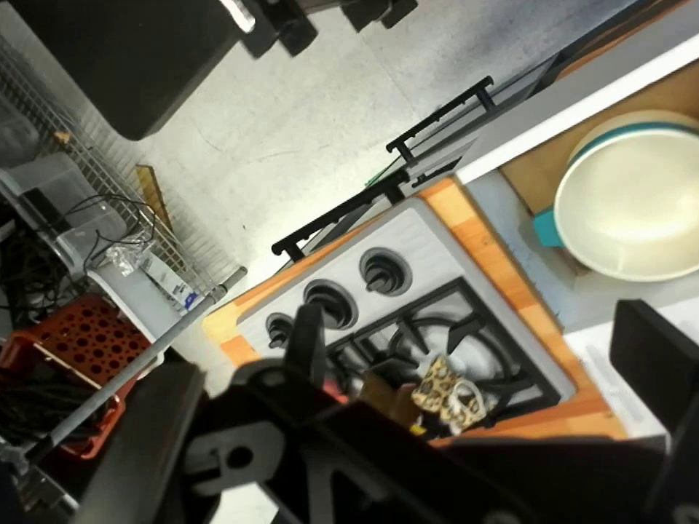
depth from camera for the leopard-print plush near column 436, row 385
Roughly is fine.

~18 in

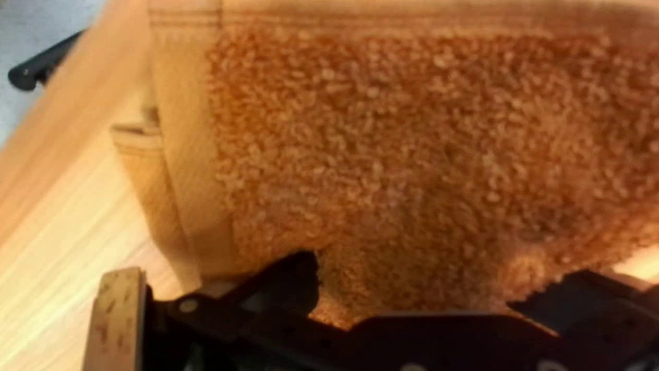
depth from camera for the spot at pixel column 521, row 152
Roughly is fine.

~4 in

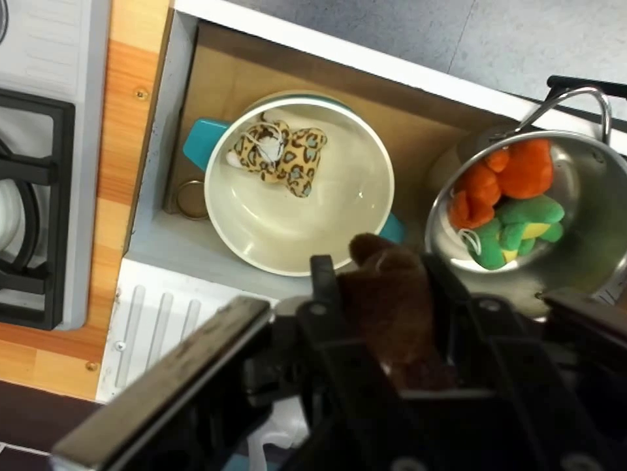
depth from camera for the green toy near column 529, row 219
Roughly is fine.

~13 in

